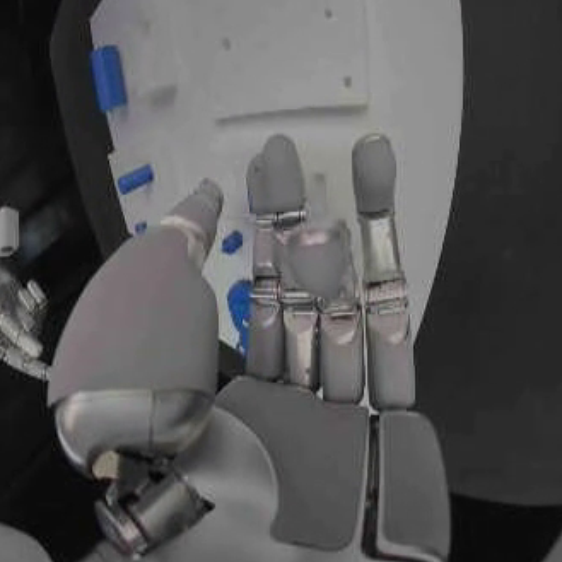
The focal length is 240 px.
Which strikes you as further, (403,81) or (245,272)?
(245,272)

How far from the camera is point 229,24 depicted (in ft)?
0.351

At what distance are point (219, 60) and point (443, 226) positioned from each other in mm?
162

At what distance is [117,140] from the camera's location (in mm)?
214

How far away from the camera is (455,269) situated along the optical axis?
0.128 metres

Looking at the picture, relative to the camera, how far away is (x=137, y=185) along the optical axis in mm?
196

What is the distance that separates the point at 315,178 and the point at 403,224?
0.058 meters

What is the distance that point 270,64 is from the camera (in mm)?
111

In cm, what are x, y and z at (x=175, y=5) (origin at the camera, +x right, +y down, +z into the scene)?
(-7.2, -16.1, 11.0)

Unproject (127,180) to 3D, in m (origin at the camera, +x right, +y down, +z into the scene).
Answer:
(-0.147, -0.076, 0.185)

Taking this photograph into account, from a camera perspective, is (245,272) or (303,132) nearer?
(303,132)

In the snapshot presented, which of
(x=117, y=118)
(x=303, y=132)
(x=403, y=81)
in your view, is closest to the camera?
(x=403, y=81)

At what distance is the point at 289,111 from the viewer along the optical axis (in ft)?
0.411

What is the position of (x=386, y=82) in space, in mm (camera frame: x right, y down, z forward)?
(57, -78, 97)

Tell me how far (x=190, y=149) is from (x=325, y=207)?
0.118m

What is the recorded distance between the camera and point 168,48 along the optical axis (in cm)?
13.0

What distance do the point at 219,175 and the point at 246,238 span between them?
0.153ft

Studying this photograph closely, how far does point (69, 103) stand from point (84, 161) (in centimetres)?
9.4

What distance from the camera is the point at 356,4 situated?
79 millimetres

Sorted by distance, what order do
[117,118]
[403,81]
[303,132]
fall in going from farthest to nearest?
[117,118]
[303,132]
[403,81]

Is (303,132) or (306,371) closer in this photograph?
(306,371)

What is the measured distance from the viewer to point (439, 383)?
6.82 inches

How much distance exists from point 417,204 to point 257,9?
0.129 metres
